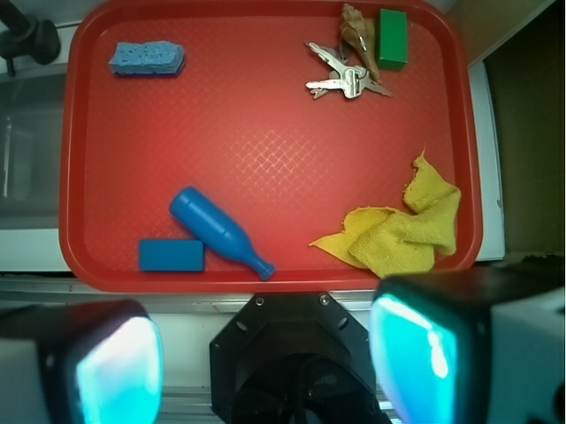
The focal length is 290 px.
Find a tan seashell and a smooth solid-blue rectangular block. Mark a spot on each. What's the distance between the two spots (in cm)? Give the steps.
Tan seashell: at (357, 34), depth: about 27.8 cm
Smooth solid-blue rectangular block: at (171, 256), depth: about 26.9 cm
Difference in the image plane: about 28.1 cm
Depth difference = 27.8 - 26.9 = 0.9 cm
Total distance = sqrt(difference in the image plane^2 + depth difference^2) = sqrt(28.1^2 + 0.9^2) = 28.1 cm
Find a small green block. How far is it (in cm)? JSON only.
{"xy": [393, 38], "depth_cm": 28.5}
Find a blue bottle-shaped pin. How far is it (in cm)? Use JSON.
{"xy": [220, 233], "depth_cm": 25.8}
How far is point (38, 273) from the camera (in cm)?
28.6
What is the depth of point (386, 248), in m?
0.266
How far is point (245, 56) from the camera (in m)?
0.294
